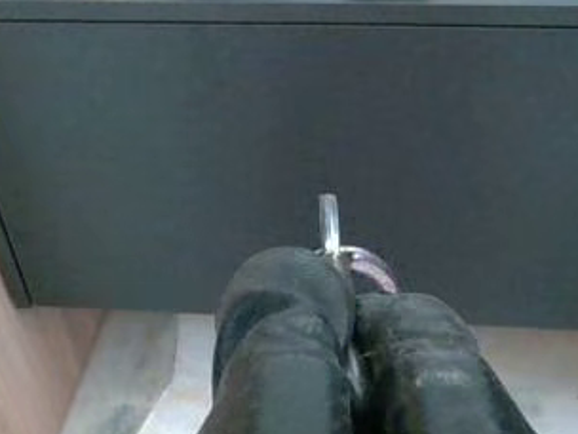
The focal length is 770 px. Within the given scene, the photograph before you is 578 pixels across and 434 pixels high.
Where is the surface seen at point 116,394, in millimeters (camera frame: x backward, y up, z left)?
(-1017, -239, 236)

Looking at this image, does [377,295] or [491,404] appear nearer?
[491,404]

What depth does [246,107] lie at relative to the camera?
66.3 cm

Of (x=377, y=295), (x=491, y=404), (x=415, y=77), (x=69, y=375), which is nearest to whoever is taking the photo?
(x=491, y=404)

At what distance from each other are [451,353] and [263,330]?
0.74 inches

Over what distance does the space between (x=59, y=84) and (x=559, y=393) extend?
2.389 feet

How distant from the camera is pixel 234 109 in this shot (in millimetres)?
665

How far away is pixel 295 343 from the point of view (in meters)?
0.072

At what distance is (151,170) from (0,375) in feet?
0.964

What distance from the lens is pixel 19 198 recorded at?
739 millimetres

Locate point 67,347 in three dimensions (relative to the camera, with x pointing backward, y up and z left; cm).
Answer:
(-97.0, -16.6, 28.7)

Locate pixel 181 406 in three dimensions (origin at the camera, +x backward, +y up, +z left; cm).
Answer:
(-99.8, -25.0, 14.6)

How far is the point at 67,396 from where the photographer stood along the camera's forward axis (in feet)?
3.196

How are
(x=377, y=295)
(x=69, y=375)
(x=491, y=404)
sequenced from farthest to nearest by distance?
(x=69, y=375), (x=377, y=295), (x=491, y=404)

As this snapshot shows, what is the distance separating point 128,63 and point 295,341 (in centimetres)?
60.5

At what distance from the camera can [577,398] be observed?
983 millimetres

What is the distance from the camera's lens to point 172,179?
71.3 cm

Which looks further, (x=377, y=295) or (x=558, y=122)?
(x=558, y=122)

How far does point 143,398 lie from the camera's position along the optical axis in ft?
3.321

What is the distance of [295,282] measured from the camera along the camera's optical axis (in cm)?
8.8

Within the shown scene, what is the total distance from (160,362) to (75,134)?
0.463 metres
